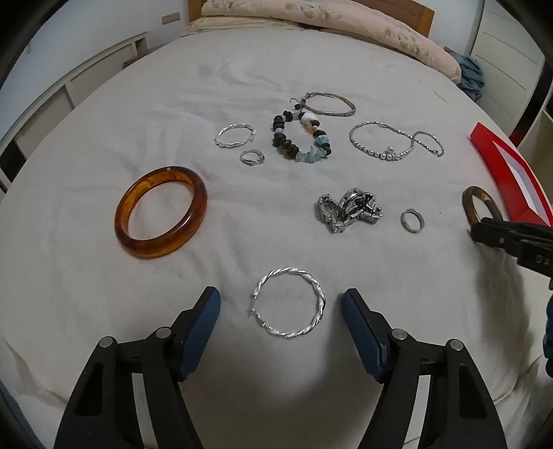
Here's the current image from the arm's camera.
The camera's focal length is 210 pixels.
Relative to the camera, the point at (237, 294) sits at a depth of 113 millimetres.
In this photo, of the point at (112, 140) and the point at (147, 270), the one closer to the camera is the point at (147, 270).
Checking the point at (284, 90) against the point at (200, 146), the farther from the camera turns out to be the point at (284, 90).
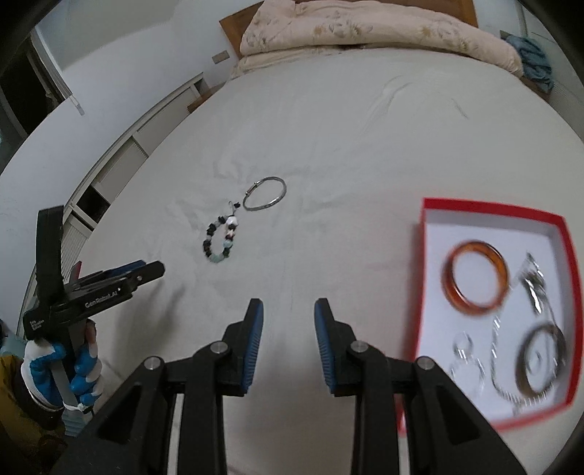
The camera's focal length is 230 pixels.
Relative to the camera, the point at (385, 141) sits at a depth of 308 millimetres.
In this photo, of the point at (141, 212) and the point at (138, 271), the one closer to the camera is the point at (138, 271).
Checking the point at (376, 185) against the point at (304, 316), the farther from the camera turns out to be the point at (376, 185).
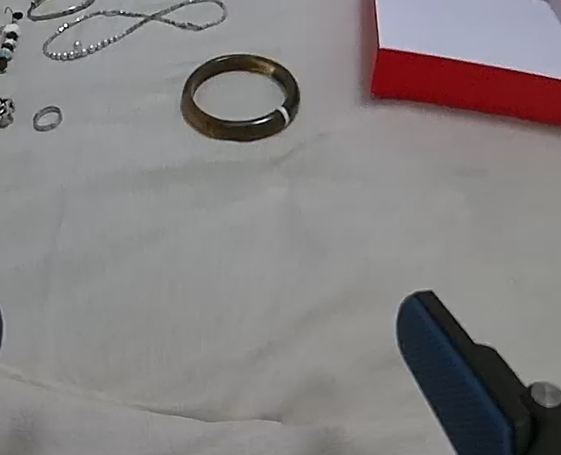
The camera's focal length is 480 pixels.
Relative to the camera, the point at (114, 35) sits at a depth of 337 millimetres.
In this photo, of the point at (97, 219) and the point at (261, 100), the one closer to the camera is the point at (97, 219).
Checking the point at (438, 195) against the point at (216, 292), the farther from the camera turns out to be the point at (438, 195).
